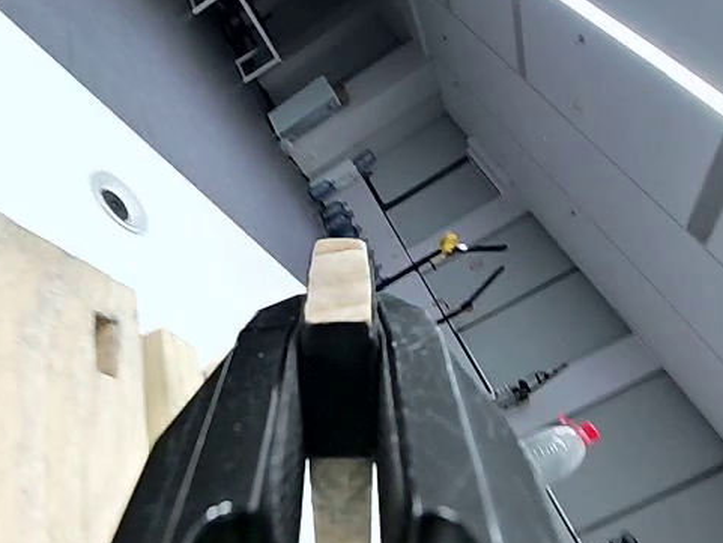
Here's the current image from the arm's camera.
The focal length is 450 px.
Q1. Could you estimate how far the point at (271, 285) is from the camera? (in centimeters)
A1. About 62.1 cm from the camera.

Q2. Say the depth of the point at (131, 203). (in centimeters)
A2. I'd say 39.2 cm.

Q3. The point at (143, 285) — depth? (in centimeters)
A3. That's 34.6 cm.

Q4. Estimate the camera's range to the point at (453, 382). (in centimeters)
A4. Estimated at 6.6 cm.

